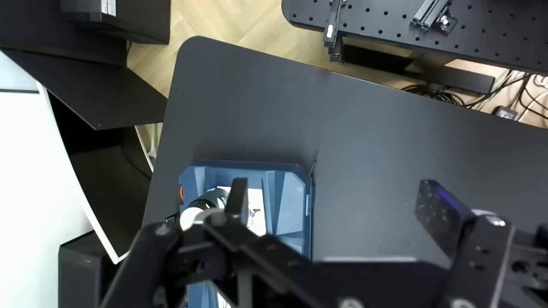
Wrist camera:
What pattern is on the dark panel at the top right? A grid of small holes
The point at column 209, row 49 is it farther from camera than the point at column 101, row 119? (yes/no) no
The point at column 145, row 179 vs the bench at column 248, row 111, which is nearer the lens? The bench at column 248, row 111.
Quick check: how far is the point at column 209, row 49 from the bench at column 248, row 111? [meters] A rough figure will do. approx 0.16 meters
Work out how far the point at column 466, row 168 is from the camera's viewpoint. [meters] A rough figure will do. That's 0.61 meters.
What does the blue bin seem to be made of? It seems to be made of plastic.
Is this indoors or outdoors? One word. Indoors
